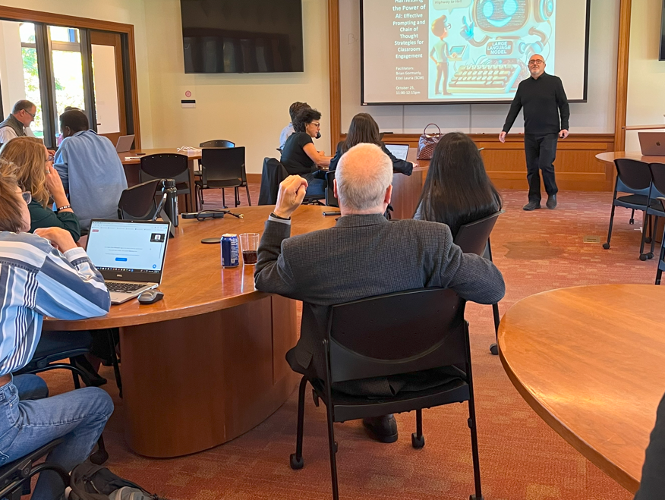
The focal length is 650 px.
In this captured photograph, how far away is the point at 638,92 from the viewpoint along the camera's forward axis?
839cm

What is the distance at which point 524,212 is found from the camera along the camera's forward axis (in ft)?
24.4

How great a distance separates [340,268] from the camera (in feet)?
6.69

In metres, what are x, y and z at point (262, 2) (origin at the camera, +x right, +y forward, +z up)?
(-1.04, 9.48, 3.67)

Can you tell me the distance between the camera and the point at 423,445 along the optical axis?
9.05 ft

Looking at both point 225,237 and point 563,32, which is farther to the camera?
point 563,32

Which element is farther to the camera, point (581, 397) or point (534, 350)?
point (534, 350)

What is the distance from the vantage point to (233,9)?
9656 millimetres

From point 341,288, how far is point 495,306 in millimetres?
1595

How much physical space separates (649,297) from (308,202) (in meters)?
3.83

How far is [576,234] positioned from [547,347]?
4952mm

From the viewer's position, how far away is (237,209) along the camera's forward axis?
3.98 m

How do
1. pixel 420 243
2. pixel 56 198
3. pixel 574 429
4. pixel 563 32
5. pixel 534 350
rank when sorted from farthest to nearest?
1. pixel 563 32
2. pixel 56 198
3. pixel 420 243
4. pixel 534 350
5. pixel 574 429

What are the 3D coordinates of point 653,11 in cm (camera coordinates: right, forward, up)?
(416, 814, 309)

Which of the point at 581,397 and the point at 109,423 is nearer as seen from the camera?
the point at 581,397

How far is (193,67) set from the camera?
10.1 meters

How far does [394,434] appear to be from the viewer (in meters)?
2.84

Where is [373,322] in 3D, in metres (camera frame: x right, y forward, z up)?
(0.12, 2.00, -0.22)

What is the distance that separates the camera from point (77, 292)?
203 cm

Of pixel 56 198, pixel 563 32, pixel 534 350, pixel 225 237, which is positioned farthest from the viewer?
pixel 563 32

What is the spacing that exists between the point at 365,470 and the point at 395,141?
23.0ft

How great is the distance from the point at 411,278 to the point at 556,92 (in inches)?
239

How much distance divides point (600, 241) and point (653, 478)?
5.38 m
